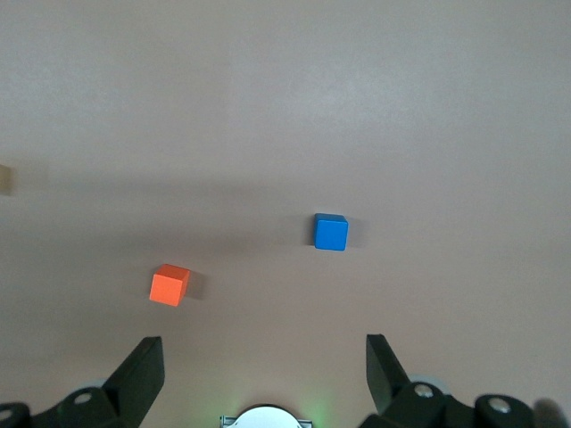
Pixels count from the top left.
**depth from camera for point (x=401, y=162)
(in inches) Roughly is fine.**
23in

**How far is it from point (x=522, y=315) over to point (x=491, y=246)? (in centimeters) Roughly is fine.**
16cm

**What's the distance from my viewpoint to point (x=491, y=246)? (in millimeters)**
610mm

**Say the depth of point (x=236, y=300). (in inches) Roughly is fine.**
25in

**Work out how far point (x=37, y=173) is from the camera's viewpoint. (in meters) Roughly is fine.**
0.58m

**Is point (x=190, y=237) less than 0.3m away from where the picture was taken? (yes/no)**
no

